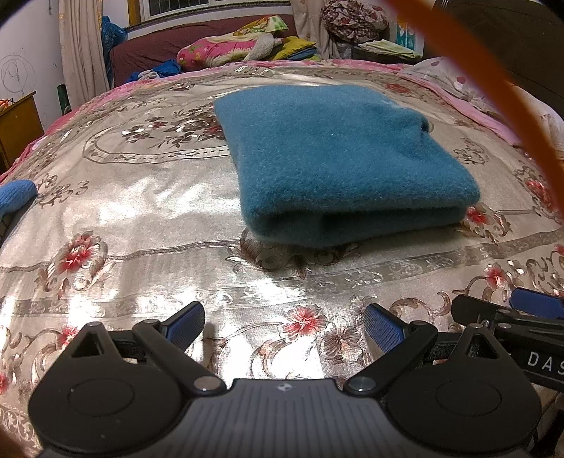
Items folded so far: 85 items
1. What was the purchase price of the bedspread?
The purchase price of the bedspread cannot be determined from the photo.
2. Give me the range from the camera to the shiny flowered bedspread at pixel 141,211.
23.7 cm.
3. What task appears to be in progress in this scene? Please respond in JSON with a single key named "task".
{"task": "folding a piece of fabric on a bed"}
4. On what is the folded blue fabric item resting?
It is resting on a bed covered with a shiny, floral-patterned bedspread.
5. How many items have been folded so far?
85 items
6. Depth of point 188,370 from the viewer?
6.4 cm.
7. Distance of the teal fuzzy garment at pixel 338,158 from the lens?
17.9 cm.
